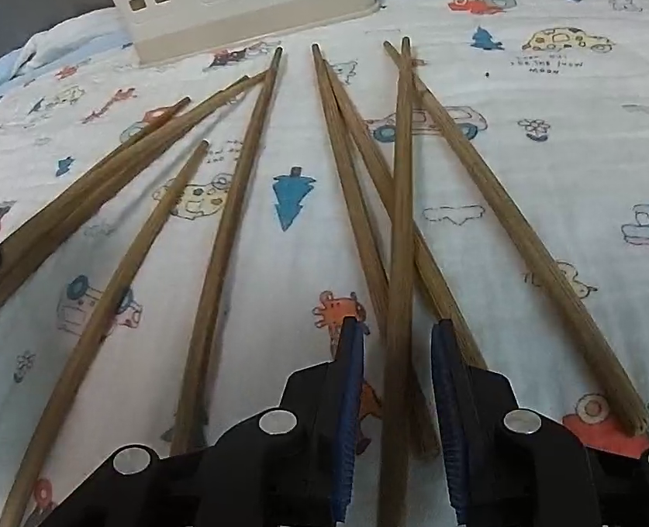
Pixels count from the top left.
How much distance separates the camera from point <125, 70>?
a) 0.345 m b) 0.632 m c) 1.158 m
a
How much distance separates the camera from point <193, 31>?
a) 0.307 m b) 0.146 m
a
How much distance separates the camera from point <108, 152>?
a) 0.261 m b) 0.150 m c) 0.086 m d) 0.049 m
a
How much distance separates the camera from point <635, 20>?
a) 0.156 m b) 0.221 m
b
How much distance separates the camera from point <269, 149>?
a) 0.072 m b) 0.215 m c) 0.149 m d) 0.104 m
b
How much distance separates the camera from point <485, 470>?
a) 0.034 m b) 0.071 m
b
